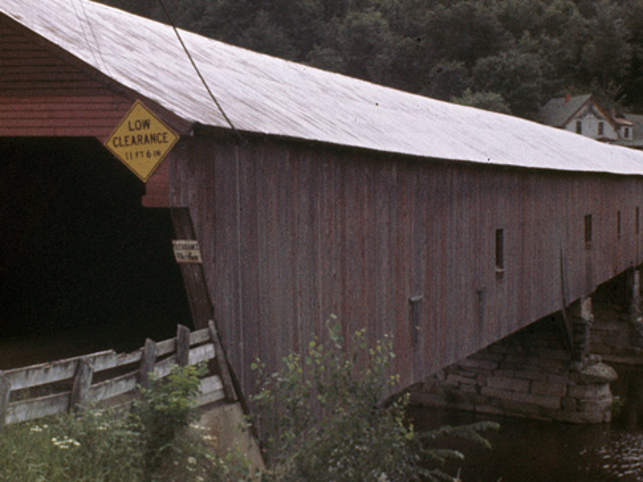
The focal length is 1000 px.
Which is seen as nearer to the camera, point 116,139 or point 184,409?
point 184,409

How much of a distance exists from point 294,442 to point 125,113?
112 inches

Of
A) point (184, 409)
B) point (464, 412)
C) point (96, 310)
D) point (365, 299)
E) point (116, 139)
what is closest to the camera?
point (184, 409)

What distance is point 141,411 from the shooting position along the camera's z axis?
20.1 ft

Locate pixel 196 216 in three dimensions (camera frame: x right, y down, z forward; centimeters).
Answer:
(-95, -19, 761)

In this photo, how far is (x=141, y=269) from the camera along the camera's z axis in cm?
1578

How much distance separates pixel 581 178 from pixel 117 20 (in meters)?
11.7

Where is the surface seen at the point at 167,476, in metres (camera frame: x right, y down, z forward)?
(-0.92, 1.39, 6.04)

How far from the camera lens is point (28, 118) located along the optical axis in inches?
327

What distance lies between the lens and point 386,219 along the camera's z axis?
11105 millimetres

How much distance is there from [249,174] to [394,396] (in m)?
3.68

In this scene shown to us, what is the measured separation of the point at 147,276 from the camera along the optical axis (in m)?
15.9

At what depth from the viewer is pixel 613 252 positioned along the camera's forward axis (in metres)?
24.1

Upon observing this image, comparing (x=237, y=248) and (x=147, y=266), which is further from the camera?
(x=147, y=266)

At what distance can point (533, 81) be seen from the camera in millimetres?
72188

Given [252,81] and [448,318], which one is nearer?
[252,81]

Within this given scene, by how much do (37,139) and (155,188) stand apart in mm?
6461

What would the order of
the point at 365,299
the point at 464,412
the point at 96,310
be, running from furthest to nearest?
the point at 464,412 > the point at 96,310 > the point at 365,299

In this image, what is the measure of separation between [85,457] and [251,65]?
808 cm

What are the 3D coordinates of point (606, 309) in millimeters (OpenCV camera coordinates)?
(9117, 2147, 32543)

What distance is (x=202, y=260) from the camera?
7673 mm

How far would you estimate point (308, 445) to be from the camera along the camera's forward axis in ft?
20.9

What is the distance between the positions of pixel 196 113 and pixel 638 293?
27.1 metres
